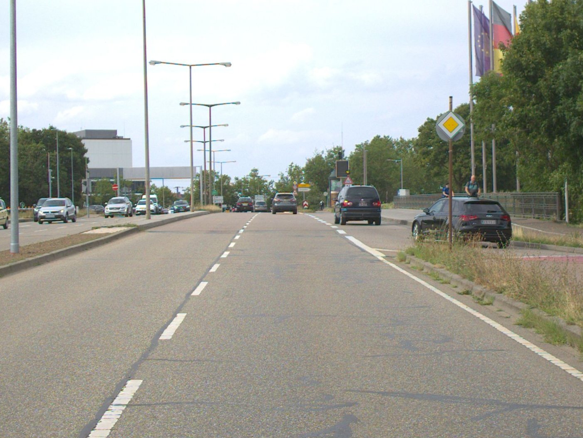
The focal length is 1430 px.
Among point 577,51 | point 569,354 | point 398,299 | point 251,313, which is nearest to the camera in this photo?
point 569,354

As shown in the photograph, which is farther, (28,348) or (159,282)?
(159,282)

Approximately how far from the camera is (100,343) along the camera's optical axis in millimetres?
14119

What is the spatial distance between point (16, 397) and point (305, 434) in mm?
2567

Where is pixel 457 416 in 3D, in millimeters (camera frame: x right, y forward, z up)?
(1135, 9773, -1339)

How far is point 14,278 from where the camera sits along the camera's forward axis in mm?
23643

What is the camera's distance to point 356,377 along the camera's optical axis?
1170 cm

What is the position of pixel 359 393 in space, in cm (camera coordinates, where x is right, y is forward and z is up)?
(52, 1082, -131)

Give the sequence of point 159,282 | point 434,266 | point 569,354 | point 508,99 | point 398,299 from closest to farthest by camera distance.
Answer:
1. point 569,354
2. point 398,299
3. point 159,282
4. point 434,266
5. point 508,99

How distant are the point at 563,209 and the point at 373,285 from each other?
106ft

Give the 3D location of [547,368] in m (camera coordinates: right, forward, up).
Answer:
(2.22, 12.38, -1.28)

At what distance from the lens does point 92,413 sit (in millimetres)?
9821

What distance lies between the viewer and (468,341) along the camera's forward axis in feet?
47.2

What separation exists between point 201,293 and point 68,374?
8817 mm

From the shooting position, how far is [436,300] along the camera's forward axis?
19427 millimetres

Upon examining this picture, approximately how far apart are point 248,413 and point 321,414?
1.65 ft

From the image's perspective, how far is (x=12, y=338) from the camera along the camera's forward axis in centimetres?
1455

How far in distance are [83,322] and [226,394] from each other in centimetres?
573

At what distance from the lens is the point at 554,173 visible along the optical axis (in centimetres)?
5631

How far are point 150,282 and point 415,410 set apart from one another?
13191 mm

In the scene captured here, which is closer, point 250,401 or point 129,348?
point 250,401

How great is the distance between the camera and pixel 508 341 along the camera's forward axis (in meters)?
14.4

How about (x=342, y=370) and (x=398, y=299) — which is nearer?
(x=342, y=370)
